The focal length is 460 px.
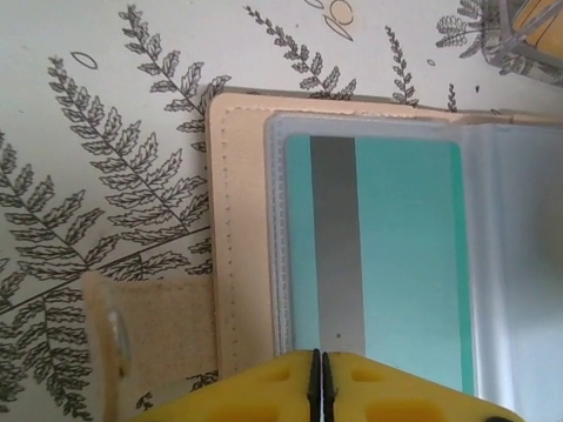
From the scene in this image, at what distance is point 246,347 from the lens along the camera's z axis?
4.20 inches

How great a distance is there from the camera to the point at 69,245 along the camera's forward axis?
95 mm

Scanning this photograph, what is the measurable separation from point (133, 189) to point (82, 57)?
2.9 centimetres

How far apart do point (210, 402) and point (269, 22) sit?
0.089 m

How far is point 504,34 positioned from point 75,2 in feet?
0.409

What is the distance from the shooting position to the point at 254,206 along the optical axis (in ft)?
0.355

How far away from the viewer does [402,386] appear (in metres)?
0.073

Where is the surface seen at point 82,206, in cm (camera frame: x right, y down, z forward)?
(-4.0, -0.1, 9.6)

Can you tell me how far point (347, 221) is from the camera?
0.115 meters

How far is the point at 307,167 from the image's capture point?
11.3cm

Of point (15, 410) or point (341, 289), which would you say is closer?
point (15, 410)

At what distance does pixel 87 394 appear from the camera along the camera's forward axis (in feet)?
0.313

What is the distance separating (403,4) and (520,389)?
0.125m

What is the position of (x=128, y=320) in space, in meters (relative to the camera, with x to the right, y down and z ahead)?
(-0.032, 0.023, 0.099)

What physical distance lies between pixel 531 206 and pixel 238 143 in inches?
3.97

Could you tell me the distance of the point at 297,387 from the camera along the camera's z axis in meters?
0.075

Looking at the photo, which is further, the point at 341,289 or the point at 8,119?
the point at 341,289

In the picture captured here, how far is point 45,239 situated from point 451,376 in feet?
0.354

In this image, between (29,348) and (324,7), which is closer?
(29,348)

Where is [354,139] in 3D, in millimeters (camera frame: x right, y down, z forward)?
(19, -19, 119)

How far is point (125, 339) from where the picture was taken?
0.323ft
